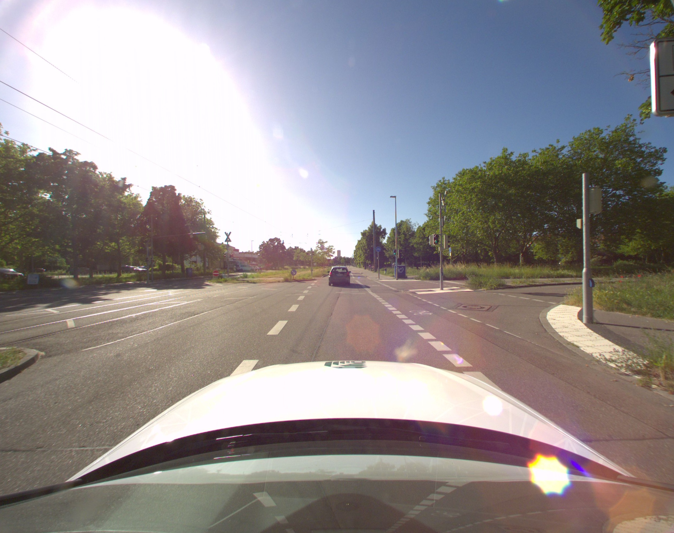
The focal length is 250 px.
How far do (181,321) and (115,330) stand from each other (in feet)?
4.62

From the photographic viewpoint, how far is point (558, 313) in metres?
7.00

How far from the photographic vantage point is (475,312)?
781 cm

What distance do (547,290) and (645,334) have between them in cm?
1042

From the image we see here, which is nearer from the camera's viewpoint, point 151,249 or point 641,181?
point 641,181

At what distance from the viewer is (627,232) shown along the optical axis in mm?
25716

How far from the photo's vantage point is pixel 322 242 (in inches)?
1726

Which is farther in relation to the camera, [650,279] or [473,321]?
[650,279]

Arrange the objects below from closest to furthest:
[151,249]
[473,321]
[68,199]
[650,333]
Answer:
[650,333], [473,321], [68,199], [151,249]

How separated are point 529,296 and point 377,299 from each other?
242 inches

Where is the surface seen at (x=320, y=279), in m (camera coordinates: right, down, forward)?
(-2.34, 1.62, 27.91)

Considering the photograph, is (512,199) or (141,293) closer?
(141,293)

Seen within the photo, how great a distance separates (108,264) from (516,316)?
77972mm

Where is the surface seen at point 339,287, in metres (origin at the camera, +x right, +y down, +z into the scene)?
(-0.13, 1.62, 18.49)

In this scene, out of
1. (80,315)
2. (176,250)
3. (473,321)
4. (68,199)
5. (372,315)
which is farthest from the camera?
(176,250)

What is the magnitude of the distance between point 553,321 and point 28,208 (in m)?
34.7

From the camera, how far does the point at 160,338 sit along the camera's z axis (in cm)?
548

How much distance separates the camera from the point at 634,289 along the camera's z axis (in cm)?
751

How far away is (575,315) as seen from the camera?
6590mm

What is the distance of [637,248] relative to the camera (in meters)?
48.5

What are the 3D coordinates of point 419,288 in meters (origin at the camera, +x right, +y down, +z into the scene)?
(5.03, 1.50, 16.23)

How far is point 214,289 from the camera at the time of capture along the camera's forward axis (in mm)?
17703

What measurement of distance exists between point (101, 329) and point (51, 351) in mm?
1844
